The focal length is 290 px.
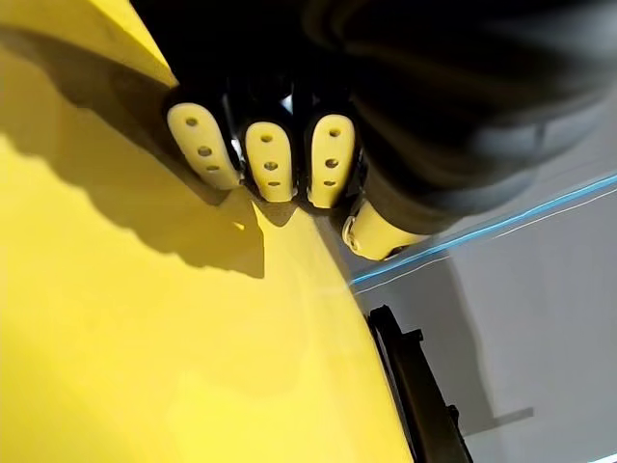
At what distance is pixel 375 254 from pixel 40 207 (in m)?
0.085

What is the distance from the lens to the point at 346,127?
0.076 m

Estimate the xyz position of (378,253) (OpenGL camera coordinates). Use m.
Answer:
(0.021, -0.005, -0.099)

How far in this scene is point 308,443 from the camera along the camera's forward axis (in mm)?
90

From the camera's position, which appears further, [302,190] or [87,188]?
[302,190]

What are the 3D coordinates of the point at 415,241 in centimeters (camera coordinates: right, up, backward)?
(3.1, -0.1, -9.0)

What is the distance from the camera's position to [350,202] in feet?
0.315

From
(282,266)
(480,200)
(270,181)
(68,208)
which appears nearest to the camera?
(68,208)

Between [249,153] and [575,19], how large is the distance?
0.075 meters

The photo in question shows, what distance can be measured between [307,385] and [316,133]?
0.282 feet

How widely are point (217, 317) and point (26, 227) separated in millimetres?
42

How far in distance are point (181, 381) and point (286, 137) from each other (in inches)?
2.61

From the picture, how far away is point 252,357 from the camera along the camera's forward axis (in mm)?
80

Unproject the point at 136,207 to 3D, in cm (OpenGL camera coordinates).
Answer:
(-4.0, 0.7, -6.4)

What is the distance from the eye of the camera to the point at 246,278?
9.7 cm

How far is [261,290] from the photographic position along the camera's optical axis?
104mm

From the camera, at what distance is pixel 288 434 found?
0.268ft

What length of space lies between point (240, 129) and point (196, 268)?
0.043m

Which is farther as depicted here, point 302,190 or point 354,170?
point 302,190

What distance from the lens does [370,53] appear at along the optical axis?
0.058 m

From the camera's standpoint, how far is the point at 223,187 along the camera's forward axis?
0.113 metres

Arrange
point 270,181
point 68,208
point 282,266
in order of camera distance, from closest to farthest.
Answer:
1. point 68,208
2. point 270,181
3. point 282,266

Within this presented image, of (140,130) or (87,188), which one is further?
(140,130)
